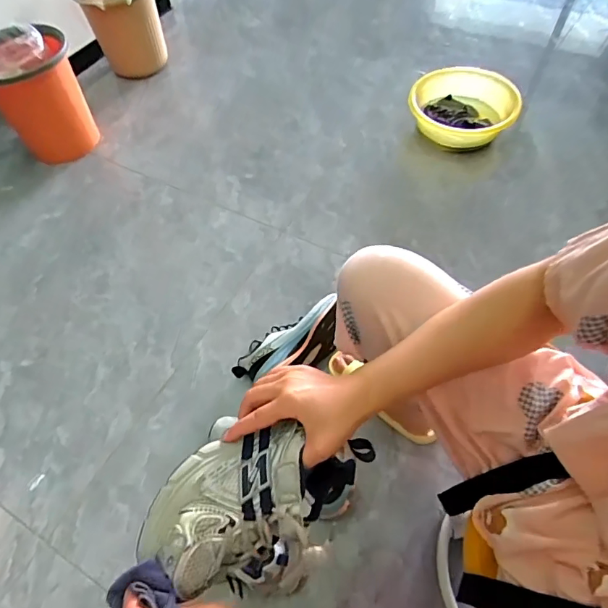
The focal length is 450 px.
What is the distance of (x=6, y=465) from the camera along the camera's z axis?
2.823ft

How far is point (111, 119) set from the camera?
58.44 inches

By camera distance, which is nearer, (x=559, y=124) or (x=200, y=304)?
(x=200, y=304)

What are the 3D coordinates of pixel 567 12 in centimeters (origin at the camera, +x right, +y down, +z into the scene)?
(103.8, -114.6, 176.3)

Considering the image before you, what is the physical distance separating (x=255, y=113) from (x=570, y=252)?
119.2cm

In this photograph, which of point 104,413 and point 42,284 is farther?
point 42,284

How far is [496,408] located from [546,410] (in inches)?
2.02

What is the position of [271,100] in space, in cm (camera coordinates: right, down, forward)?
(-10.2, -62.9, 138.8)

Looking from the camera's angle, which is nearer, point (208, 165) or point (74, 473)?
point (74, 473)

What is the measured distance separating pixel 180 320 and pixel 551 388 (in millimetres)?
750

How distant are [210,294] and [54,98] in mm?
666

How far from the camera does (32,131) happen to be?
1.193m

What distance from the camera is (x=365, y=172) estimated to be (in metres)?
1.200

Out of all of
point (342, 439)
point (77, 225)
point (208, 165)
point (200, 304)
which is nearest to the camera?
point (342, 439)

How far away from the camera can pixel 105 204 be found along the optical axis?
1179 mm

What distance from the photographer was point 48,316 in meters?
1.013

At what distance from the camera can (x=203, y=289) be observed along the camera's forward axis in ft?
3.406

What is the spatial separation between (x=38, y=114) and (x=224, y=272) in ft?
2.151

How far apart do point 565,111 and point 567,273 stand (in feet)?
4.685

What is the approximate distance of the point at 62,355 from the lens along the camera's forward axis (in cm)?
94.7

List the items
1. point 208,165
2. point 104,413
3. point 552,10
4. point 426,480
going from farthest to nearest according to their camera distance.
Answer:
point 552,10 > point 208,165 > point 104,413 > point 426,480

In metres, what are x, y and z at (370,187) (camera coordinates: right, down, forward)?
(0.177, -0.308, 1.182)

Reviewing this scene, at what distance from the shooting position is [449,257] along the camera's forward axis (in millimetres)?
1087
